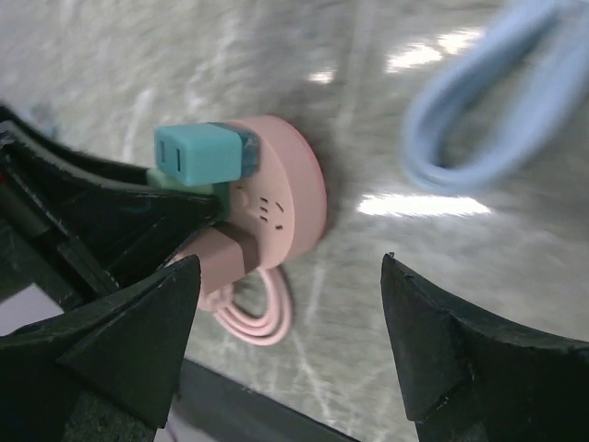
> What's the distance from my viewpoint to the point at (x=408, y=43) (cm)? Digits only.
17
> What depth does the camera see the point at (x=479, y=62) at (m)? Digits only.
0.14
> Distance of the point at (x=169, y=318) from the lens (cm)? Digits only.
12
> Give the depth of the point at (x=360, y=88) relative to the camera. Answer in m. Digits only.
0.20
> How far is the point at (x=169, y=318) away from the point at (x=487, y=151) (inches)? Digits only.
6
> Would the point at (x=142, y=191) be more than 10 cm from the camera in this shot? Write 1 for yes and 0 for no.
1
